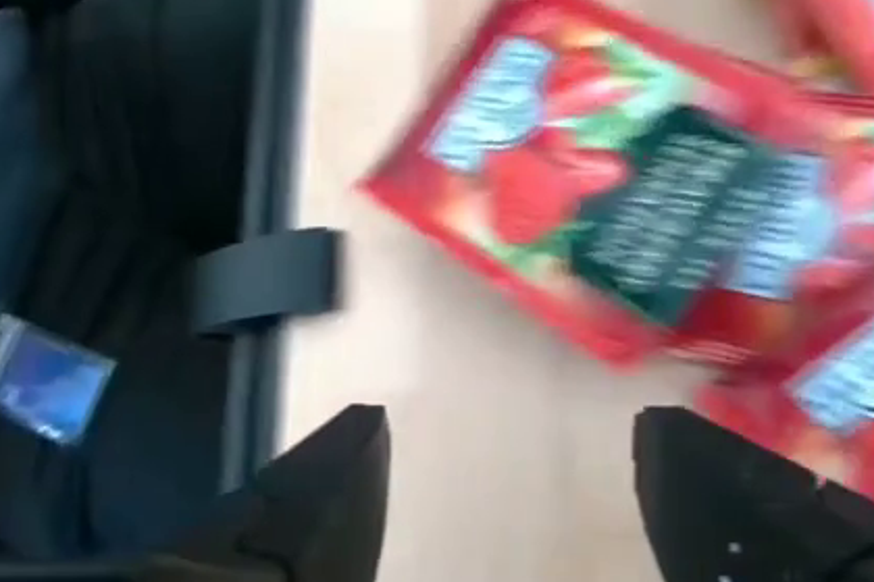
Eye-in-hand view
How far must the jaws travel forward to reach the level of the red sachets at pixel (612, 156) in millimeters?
53 mm

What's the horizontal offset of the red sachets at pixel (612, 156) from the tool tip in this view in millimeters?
right 25 mm

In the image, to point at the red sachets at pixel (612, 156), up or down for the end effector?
up

